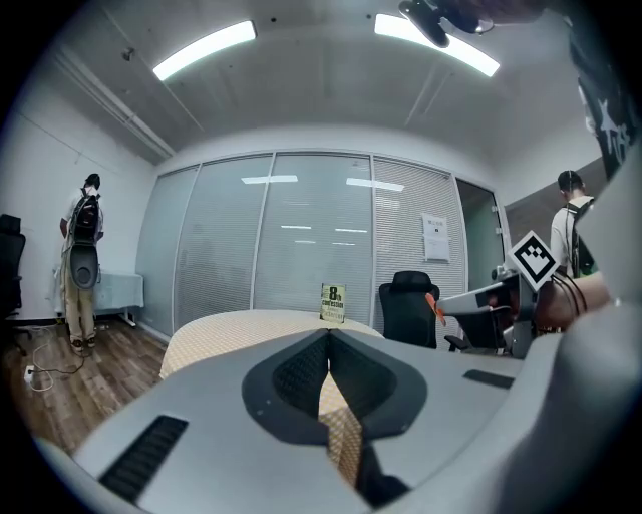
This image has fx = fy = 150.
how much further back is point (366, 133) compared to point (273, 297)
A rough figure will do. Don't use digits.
twenty-four centimetres
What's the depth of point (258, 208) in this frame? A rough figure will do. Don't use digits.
one hundred forty-two centimetres
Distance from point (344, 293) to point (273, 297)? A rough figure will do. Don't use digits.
seventy centimetres
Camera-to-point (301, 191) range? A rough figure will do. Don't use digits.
one hundred forty-four centimetres
